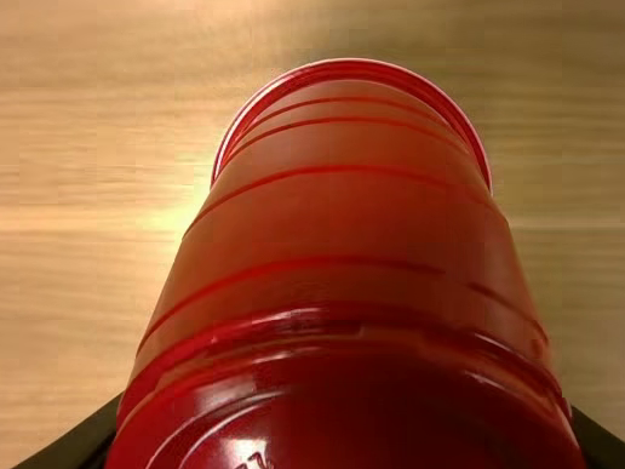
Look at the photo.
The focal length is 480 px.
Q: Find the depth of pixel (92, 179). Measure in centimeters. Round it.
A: roughly 22cm
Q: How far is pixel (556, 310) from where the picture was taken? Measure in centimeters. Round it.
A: roughly 23cm
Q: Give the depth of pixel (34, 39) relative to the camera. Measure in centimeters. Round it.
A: roughly 20cm
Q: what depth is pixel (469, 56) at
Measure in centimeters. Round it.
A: roughly 19cm
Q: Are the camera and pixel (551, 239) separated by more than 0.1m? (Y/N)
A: Y
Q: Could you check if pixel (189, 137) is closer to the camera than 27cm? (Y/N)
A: Y
